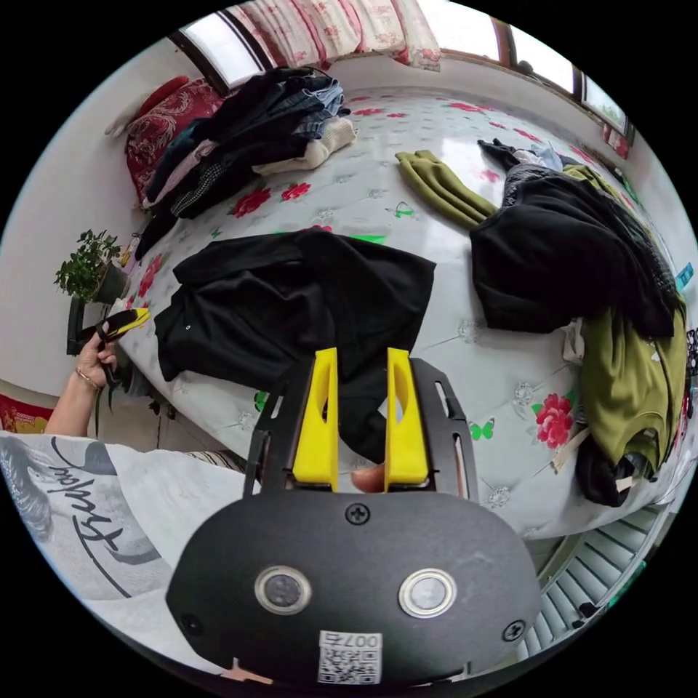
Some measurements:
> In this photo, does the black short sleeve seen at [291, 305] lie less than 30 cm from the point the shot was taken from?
No.
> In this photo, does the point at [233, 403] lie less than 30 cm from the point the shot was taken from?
No.
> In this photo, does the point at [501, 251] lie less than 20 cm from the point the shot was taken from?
No.
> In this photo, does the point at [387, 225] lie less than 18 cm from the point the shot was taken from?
No.
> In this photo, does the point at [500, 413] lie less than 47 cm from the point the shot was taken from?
Yes.
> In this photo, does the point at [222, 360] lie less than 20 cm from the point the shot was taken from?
No.
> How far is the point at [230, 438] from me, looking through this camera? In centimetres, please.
35.3 cm.
